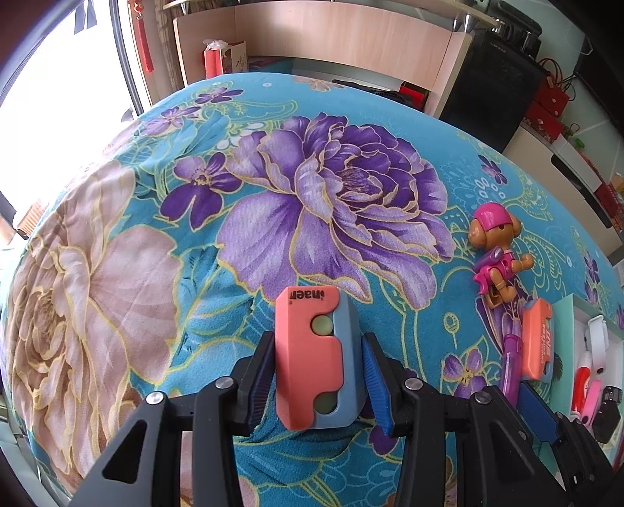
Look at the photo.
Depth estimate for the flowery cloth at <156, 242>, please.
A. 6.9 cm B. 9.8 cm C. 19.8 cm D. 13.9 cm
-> D
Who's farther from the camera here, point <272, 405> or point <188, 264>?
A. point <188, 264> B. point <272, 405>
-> A
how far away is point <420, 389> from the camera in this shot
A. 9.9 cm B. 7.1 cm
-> B
